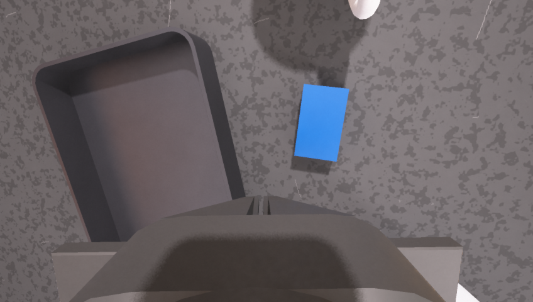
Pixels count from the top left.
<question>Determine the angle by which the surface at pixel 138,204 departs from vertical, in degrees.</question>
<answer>Roughly 90 deg.</answer>
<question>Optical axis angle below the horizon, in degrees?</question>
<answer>Roughly 74 deg.</answer>
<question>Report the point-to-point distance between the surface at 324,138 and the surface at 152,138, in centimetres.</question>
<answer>Roughly 13.4 centimeters.</answer>
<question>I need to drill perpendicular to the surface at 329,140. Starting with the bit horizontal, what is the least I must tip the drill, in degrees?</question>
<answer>Roughly 90 deg.</answer>
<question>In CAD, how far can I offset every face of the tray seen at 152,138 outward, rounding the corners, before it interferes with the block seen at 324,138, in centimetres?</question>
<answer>Roughly 4.6 centimeters.</answer>
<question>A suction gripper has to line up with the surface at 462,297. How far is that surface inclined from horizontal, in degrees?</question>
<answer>Roughly 85 deg.</answer>
